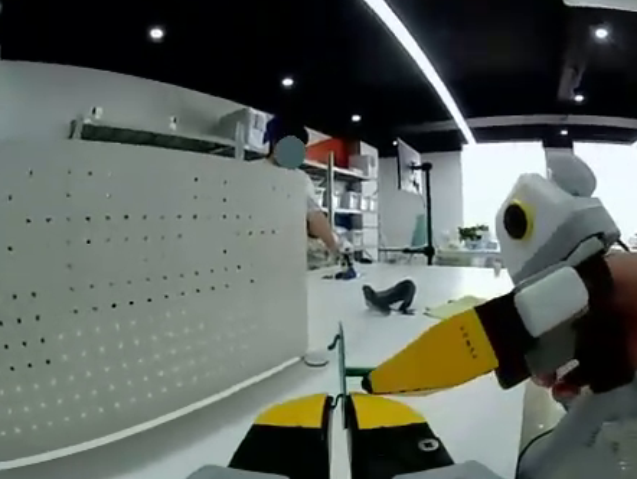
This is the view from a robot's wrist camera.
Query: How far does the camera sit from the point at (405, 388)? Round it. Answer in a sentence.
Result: The point at (405, 388) lies at roughly 10 cm from the camera.
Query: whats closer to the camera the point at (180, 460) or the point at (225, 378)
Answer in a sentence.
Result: Between the point at (180, 460) and the point at (225, 378), the one closer to the camera is the point at (180, 460).
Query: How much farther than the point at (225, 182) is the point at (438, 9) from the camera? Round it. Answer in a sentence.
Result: Relative to the camera, the point at (438, 9) is deeper than the point at (225, 182) by 163 cm.
